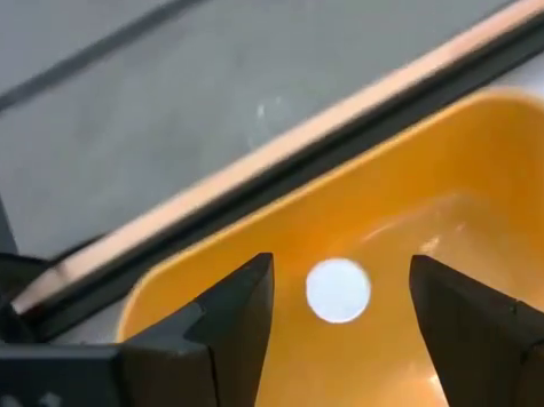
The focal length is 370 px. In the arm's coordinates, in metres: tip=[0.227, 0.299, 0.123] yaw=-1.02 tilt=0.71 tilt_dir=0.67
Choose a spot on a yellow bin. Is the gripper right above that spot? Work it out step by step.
Yellow bin: at (452, 194)
Going straight down, the gripper lands at: (346, 289)
Offset right in the image ~ 0.064 m
Offset up in the image ~ 0.063 m
Image right, in the arm's axes = (cos(yaw), sin(yaw)) = (cos(-1.02), sin(-1.02)) = (0.523, -0.852)
Image up, in the arm's axes = (-sin(yaw), cos(yaw)) = (0.852, 0.523)
Move = offset right * image right + offset up * image up = 0.064 * (0.523, -0.852) + 0.063 * (0.852, 0.523) = (0.087, -0.022) m
New position = tip + move = (0.227, 0.299) + (0.087, -0.022) = (0.314, 0.277) m
Length of the move = sqrt(0.087**2 + (-0.022)**2) = 0.090 m
Lined up (within 0.02 m)? 0.090 >= 0.02, so no
